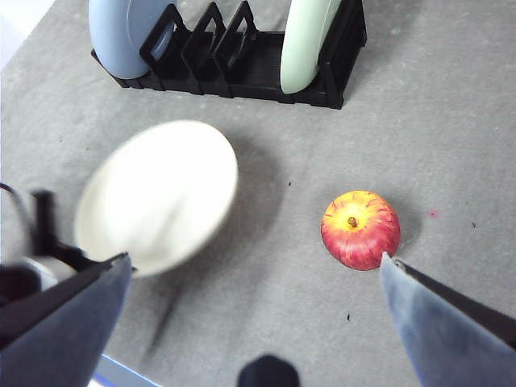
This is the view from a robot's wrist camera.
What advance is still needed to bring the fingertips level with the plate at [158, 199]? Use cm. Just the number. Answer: 30.9
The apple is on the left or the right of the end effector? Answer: right
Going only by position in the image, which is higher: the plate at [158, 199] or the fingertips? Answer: the plate at [158, 199]
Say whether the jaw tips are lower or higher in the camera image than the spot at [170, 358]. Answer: higher
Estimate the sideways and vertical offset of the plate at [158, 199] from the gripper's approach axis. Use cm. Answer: left: 13.3, down: 10.2
